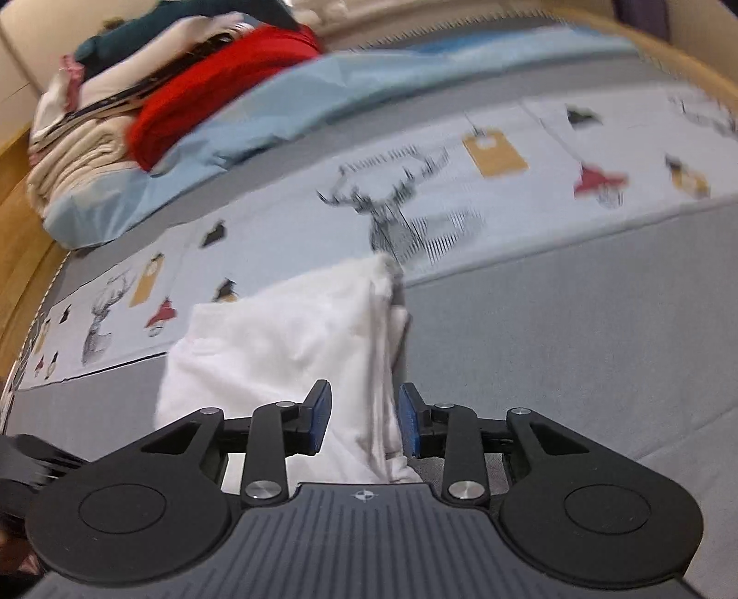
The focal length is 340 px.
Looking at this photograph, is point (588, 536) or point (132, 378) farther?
point (132, 378)

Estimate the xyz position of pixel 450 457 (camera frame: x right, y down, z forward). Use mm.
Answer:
(18, 32, 68)

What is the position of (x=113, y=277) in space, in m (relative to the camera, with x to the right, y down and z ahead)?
(-0.597, -0.075, 0.655)

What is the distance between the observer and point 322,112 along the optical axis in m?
0.617

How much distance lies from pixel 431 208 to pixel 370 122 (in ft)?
1.000

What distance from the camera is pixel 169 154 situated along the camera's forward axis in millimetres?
750

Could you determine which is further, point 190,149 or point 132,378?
point 190,149

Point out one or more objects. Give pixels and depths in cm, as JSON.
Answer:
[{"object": "grey bedspread", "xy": [577, 323], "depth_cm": 23.5}]

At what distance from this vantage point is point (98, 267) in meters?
0.756

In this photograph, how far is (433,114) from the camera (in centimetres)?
50.9

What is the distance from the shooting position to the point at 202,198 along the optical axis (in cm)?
66.8

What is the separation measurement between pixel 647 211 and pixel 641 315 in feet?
0.444

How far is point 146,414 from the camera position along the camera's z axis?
35.5cm

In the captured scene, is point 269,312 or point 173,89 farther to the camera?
point 173,89

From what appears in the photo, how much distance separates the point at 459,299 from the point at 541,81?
50.7 centimetres

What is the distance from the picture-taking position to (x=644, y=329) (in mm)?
206

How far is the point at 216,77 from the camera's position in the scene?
2.001 ft

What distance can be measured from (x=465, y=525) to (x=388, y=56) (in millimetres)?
797
